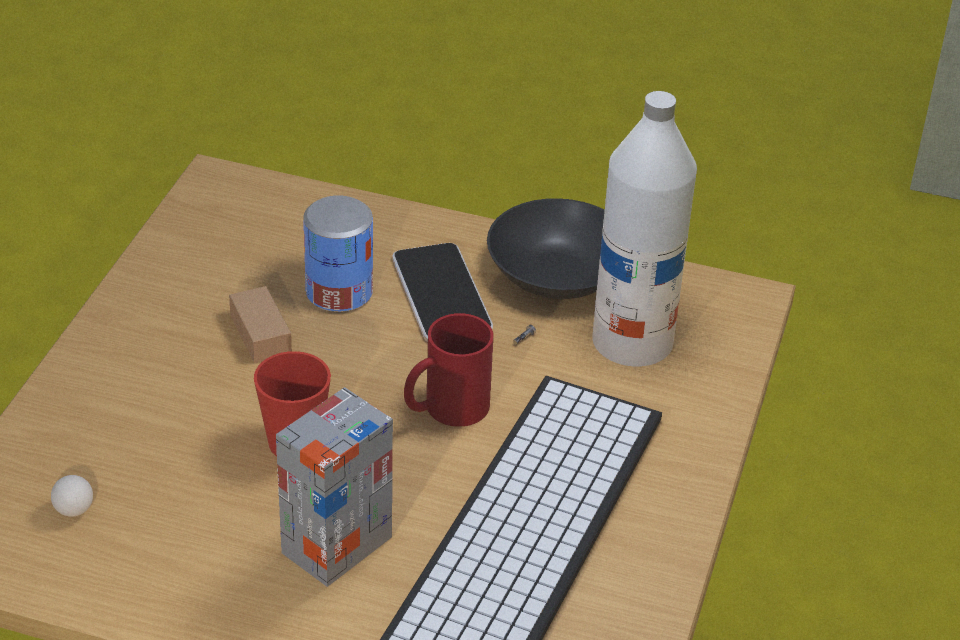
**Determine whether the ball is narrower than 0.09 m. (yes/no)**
Yes

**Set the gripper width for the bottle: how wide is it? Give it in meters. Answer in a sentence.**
A grasp on the bottle requires a jaw opening of about 0.09 m.

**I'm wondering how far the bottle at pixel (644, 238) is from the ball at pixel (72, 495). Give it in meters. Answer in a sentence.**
The straight-line distance between the ball at pixel (72, 495) and the bottle at pixel (644, 238) is 0.62 m.

